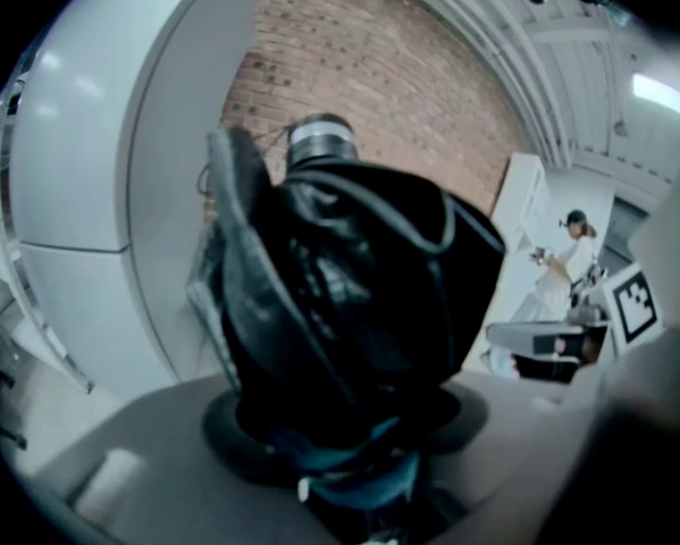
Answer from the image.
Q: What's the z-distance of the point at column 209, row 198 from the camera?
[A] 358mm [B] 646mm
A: B
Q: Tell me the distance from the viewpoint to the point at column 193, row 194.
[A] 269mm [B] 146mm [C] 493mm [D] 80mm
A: C
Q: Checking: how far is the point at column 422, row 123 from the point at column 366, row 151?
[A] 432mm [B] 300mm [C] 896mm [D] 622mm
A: A
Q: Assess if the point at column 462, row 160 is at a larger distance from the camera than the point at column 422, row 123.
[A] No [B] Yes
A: B
